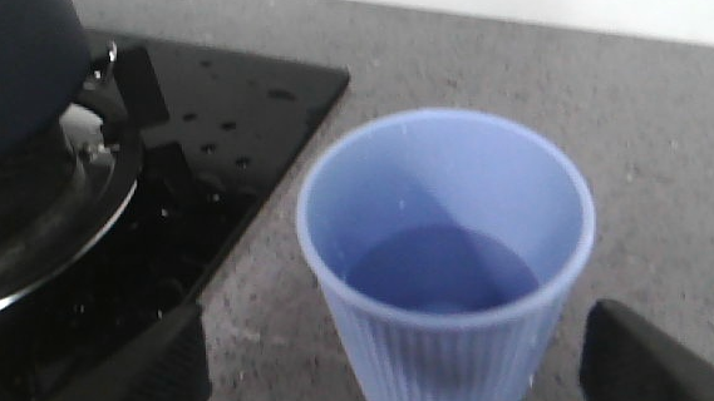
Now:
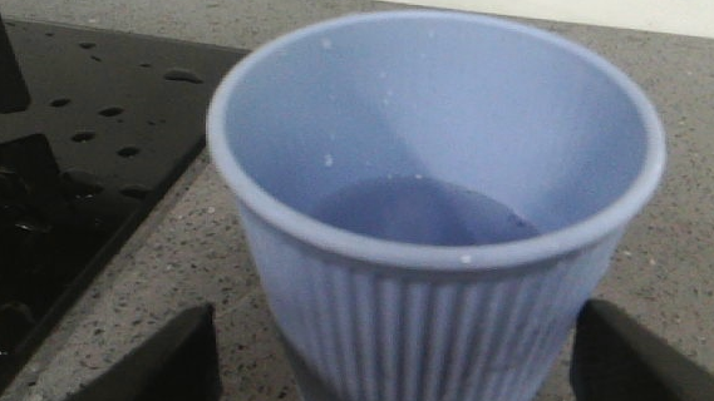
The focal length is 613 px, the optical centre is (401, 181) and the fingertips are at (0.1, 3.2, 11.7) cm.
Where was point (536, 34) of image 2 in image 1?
[525, 134]
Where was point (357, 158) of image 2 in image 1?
[405, 211]
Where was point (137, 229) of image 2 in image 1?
[251, 223]
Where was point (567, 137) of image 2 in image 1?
[543, 207]
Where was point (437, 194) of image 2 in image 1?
[464, 239]
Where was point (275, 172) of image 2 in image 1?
[343, 225]
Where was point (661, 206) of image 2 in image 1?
[668, 219]
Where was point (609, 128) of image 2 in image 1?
[565, 204]
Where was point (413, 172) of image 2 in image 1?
[447, 221]
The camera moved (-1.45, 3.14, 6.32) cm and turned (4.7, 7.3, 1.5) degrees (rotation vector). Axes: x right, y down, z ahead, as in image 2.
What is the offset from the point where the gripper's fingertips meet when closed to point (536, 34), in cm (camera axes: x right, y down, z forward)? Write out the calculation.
In image 1: (525, 134)
Lens distortion: small
With the camera's turn undone = (525, 134) rotated by (-4.7, -7.3, -1.5) degrees = (444, 183)
Parallax in y = 183 - 34 = 149 px
Pixels from centre = 183 - 181 = 2 px
Depth = (focal length · move down - pixels from centre · move ahead) / parallax = (613 · 3.14 - 2 · 6.32) / 149 = (1924.82 - 12.64) / 149 = 1912.18 / 149 = 12.8 cm
Right of the camera = (x - centre x) · depth / focal length = (536 - 401) · 12.8 / 613 = 2.8 cm
Down from the camera = (y - centre y) · depth / focal length = (34 - 181) · 12.8 / 613 = -3.1 cm
From the fingertips = (right, down, depth) - fingertips = (2.8, -3.1, 12.8) - (0.1, 3.2, 11.7) = (2.7, -6.3, 1.1) cm
Between the fingers? no
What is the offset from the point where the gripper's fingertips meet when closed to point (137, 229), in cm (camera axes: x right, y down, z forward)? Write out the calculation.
In image 1: (251, 223)
Lens distortion: small
With the camera's turn undone = (251, 223) rotated by (-4.7, -7.3, -1.5) degrees = (165, 282)
Parallax in y = 282 - 229 = 53 px
Pixels from centre = 282 - 181 = 101 px
Depth = (focal length · move down - pixels from centre · move ahead) / parallax = (613 · 3.14 - 101 · 6.32) / 53 = (1924.82 - 638.32) / 53 = 1286.5 / 53 = 24.3 cm
Right of the camera = (x - centre x) · depth / focal length = (137 - 401) · 24.3 / 613 = -10.5 cm
Down from the camera = (y - centre y) · depth / focal length = (229 - 181) · 24.3 / 613 = 1.9 cm
From the fingertips = (right, down, depth) - fingertips = (-10.5, 1.9, 24.3) - (0.1, 3.2, 11.7) = (-10.6, -1.3, 12.6) cm
Between the fingers? no
